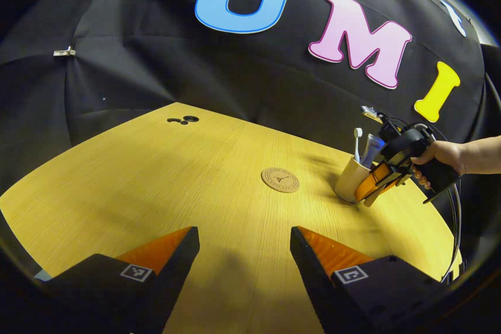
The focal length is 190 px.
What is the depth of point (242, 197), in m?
0.315
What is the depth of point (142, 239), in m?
0.181
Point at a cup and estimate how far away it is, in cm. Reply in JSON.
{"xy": [352, 181], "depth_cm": 36.4}
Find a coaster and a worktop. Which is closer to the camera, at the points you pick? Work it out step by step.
Coaster: at (280, 179), depth ≈ 39.6 cm
Worktop: at (178, 184), depth ≈ 30.1 cm
Compare the depths: 30.1 < 39.6
Answer: worktop
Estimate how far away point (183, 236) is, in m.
0.123
